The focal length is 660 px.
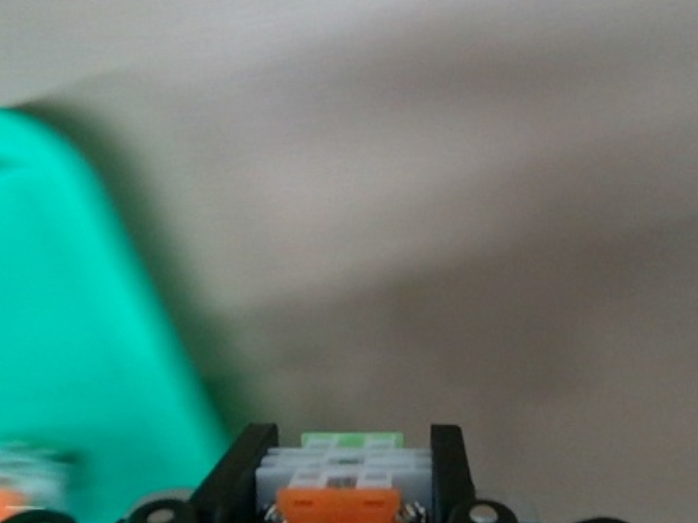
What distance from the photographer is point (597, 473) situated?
247 mm

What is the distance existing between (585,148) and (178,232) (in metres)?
0.141

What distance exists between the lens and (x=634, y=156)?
203mm

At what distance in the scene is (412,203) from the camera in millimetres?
219

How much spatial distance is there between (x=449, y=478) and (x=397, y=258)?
10.3cm

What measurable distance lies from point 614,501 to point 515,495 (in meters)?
0.037

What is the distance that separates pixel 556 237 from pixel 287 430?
0.126m

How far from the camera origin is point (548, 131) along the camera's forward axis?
20.4cm

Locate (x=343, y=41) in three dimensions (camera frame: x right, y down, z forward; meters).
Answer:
(-0.002, -0.070, 0.203)

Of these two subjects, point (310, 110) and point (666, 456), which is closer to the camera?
point (310, 110)

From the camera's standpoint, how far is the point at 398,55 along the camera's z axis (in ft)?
0.664

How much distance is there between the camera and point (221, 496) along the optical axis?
0.425 feet

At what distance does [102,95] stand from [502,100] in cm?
13.2

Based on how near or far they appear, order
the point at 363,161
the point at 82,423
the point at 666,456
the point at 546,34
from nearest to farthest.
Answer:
the point at 546,34, the point at 363,161, the point at 666,456, the point at 82,423

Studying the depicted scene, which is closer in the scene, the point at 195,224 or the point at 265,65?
the point at 265,65

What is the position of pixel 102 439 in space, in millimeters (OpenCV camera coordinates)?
(-97, 70, 270)

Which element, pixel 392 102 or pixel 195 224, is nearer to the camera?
pixel 392 102

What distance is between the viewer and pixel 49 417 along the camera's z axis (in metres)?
0.270

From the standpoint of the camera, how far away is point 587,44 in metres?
0.193

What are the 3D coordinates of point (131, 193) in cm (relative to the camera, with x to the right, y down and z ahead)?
(-7.5, -2.4, 23.2)

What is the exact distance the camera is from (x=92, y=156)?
228 millimetres

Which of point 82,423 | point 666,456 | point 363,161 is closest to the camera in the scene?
point 363,161
